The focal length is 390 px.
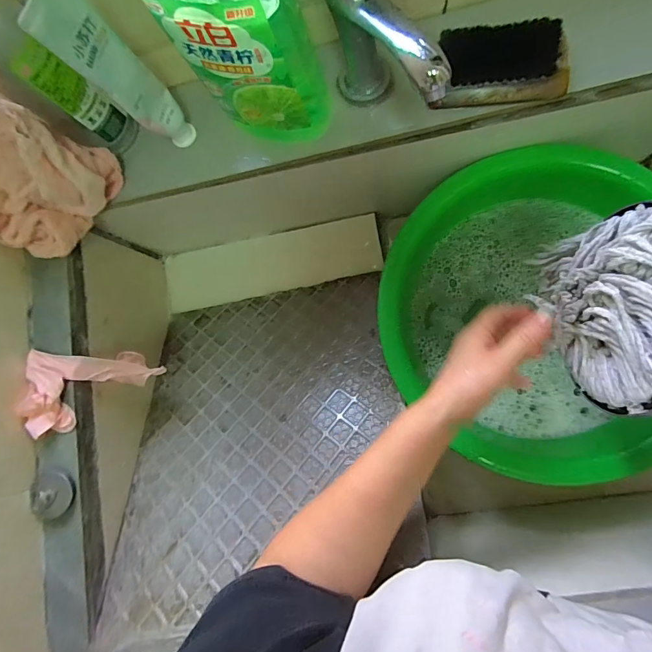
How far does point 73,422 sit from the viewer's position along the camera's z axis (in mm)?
432

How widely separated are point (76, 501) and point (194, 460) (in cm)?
11.4

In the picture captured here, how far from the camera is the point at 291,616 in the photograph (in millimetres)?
241

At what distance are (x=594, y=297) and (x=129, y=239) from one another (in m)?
0.559

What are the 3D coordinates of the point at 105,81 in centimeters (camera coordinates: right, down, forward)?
(-18.1, -20.4, 34.4)

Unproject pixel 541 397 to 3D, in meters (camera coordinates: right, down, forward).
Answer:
(0.272, 0.089, 0.462)

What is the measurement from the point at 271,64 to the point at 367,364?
0.320 m

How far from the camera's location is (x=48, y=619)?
0.407 m

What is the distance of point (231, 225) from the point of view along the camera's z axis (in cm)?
63.2

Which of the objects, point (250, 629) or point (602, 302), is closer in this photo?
point (250, 629)

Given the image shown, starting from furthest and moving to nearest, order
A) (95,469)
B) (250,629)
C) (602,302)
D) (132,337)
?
(132,337)
(95,469)
(602,302)
(250,629)

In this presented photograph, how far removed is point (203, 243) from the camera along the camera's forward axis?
635 millimetres

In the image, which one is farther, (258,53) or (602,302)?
(258,53)

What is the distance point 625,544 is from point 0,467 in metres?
0.609

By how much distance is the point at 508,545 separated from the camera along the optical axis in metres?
0.404

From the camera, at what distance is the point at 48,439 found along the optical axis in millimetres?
431

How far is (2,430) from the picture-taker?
406mm

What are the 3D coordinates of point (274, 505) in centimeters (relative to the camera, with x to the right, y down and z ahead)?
(-5.1, 19.3, 42.8)

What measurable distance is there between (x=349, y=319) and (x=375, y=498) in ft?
0.858

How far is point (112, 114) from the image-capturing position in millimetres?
415

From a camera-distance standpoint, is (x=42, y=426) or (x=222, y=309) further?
(x=222, y=309)

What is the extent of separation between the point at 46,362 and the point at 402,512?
390mm

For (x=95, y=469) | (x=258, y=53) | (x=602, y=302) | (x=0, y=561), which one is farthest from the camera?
(x=95, y=469)
